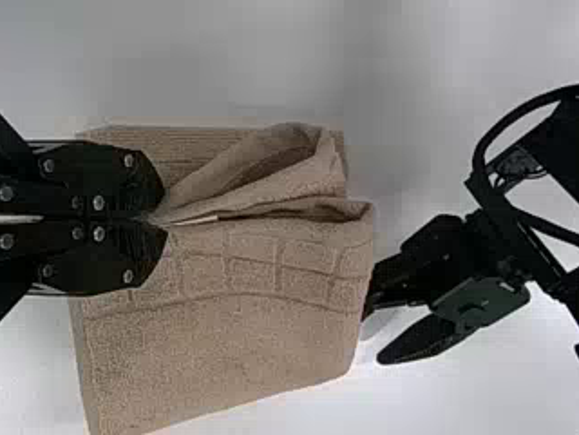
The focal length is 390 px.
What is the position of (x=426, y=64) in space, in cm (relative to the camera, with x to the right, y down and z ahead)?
(10.9, -12.2, 30.9)

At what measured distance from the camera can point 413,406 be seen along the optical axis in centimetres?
43.0

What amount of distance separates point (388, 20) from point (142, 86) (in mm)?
181

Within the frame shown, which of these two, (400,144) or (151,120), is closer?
(151,120)

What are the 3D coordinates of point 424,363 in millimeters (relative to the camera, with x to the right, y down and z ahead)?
(144, 156, 416)

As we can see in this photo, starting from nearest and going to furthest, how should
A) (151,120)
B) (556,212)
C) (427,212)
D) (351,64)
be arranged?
1. (151,120)
2. (351,64)
3. (427,212)
4. (556,212)

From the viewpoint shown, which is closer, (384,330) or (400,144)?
(400,144)

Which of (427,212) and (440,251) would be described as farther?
(427,212)

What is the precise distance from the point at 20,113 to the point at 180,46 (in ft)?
0.32

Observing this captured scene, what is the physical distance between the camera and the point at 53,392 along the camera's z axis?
0.929 feet

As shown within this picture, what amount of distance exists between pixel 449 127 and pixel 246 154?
18.8 cm

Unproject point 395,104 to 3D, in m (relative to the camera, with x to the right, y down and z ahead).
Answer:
(0.084, -0.090, 0.309)

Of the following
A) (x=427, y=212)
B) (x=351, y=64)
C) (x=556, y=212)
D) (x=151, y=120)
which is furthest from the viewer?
(x=556, y=212)

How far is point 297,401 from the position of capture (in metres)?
0.37

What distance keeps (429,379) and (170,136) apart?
36.8cm

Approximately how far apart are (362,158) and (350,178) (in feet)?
0.06

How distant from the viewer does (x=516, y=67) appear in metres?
0.34

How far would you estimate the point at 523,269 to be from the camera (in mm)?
244

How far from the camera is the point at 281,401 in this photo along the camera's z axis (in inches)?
14.21

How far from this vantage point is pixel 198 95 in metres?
0.25

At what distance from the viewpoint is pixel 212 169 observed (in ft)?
0.81

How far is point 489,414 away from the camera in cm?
48.8

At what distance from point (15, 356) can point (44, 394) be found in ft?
0.12
